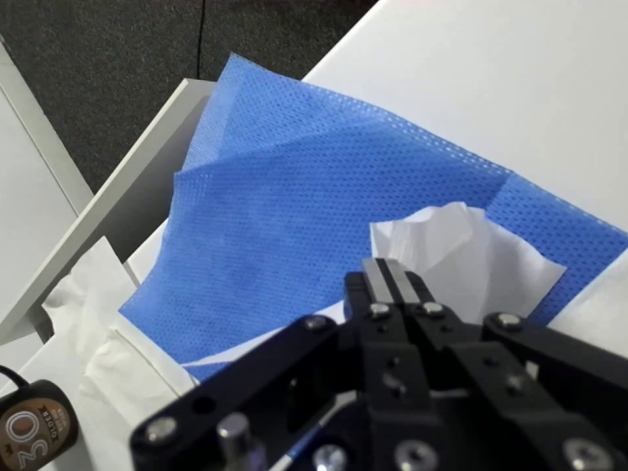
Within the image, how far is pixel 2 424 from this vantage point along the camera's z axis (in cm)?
42.2

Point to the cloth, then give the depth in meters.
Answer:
(299, 216), 0.279 meters

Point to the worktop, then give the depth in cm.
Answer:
[568,97], 21.4 cm

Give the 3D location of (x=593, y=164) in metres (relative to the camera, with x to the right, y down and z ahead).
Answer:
(0.129, -0.033, 0.214)

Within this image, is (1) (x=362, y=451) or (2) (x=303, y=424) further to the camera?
(2) (x=303, y=424)

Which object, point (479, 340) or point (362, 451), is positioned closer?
point (362, 451)

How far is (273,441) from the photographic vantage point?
101mm

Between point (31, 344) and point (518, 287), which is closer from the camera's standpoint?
point (518, 287)

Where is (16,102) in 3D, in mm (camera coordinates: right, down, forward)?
(-1197, -535, 1743)

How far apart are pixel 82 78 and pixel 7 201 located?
1.745 ft

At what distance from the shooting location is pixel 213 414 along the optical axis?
0.284 ft

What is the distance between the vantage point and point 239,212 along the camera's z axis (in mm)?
302

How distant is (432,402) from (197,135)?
0.281m

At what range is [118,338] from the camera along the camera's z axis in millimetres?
402

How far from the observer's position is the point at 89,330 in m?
0.427

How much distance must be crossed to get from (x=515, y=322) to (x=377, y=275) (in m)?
0.049

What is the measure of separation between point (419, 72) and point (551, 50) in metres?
0.061

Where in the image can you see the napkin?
[470, 262]

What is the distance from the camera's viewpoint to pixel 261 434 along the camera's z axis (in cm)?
9.7

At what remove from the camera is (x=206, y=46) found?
1.365m
